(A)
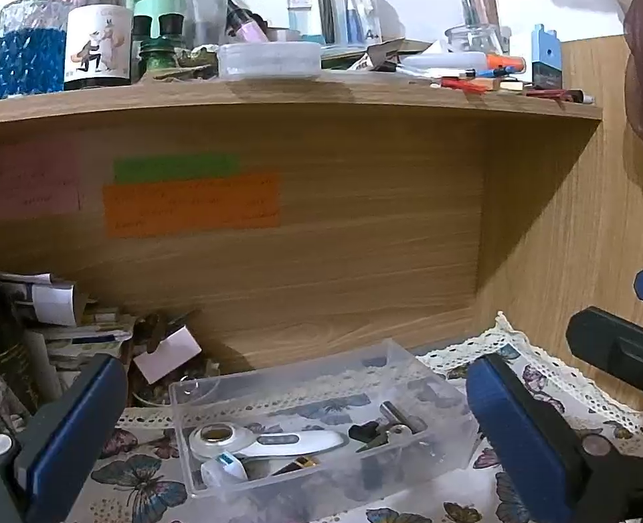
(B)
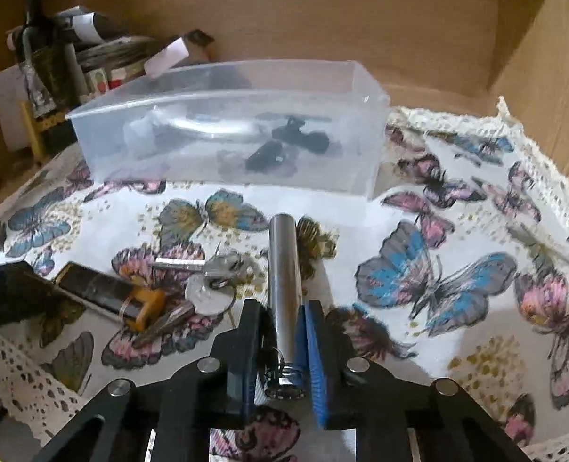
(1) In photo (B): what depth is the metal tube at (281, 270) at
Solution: 5.3 inches
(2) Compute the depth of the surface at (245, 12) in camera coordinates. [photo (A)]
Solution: 13.6 inches
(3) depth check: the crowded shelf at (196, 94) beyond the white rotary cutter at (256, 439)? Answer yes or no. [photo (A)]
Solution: no
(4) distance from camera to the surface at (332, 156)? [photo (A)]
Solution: 19.8 inches
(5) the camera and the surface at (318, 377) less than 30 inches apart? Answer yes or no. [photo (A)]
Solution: yes
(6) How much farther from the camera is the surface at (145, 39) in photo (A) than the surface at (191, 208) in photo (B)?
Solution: 3.6 inches
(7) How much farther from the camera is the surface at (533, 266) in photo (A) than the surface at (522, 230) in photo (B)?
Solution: 13.7 inches
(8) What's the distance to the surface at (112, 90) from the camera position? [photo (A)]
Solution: 8.3 inches
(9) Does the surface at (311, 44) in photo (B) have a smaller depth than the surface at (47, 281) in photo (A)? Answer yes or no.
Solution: no
